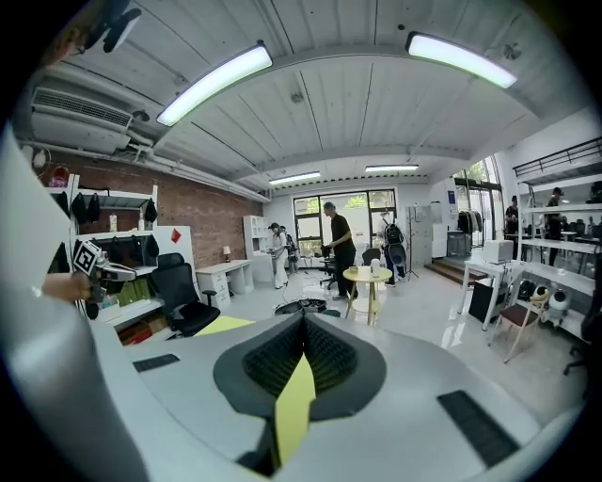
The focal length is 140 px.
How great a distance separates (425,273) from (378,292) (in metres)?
2.610

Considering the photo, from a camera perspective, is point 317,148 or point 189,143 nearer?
point 189,143

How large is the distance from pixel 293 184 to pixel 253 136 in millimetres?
3828

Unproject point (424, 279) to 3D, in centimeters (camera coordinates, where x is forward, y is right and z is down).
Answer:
(391.9, 410.6, 114.9)

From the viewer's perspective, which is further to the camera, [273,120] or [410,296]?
[410,296]

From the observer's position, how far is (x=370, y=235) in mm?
6463

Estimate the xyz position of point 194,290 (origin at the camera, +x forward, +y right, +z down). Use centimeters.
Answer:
(210.7, -183.5, 78.6)

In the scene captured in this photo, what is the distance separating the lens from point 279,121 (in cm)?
233.7

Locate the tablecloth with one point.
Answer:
(293, 409)

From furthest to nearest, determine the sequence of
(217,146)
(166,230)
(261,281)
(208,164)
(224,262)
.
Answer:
(261,281) → (224,262) → (208,164) → (217,146) → (166,230)

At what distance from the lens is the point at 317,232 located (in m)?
7.126

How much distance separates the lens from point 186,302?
6.283 ft

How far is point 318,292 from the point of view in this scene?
4105 millimetres

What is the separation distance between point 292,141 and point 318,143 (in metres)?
0.669

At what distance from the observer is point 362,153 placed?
331.8 centimetres

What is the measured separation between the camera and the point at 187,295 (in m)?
1.974

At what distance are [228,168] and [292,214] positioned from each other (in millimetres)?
3694

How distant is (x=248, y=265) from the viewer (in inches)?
178.26
